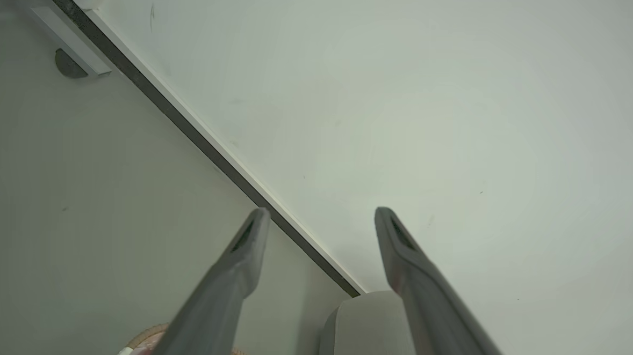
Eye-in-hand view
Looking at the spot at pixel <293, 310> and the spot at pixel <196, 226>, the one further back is the spot at pixel <293, 310>.
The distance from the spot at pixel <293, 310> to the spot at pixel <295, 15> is 77.1 cm.
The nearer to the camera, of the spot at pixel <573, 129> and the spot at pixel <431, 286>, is the spot at pixel <431, 286>.
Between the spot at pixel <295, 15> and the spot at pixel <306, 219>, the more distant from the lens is the spot at pixel <306, 219>.
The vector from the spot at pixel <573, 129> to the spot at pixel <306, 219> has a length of 76.8 cm.
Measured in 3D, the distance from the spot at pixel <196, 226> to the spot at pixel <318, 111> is 42.3 cm.
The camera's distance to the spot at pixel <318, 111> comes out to 69.2 cm.
